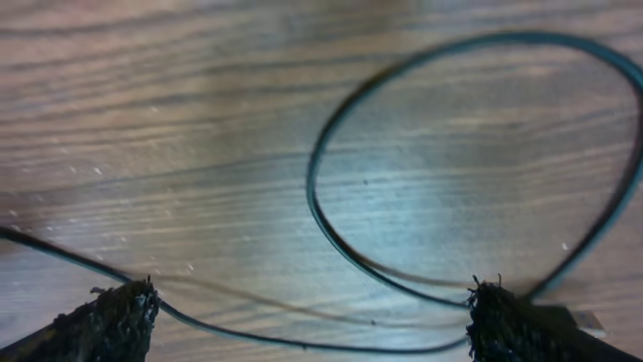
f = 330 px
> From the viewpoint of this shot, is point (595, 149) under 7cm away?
No
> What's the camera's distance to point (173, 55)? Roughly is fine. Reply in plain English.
Looks like 13cm.
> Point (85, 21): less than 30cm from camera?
Yes
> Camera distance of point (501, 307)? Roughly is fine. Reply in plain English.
About 8cm.
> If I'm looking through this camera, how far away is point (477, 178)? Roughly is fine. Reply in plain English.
Around 14cm.
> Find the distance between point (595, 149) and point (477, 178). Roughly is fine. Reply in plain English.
approx 5cm
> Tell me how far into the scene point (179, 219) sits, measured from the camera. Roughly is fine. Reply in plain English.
17cm, roughly.
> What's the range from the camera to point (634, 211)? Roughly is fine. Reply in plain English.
About 15cm.
